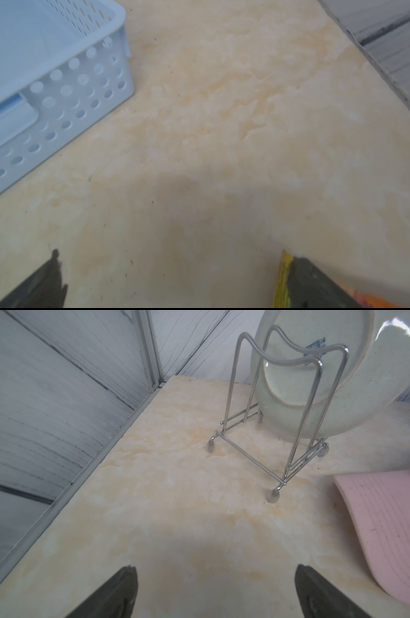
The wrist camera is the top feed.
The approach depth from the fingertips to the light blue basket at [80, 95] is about 10.9 centimeters.
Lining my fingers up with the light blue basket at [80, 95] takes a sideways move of 7.7 centimeters left.
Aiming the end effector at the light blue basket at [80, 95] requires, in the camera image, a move up.
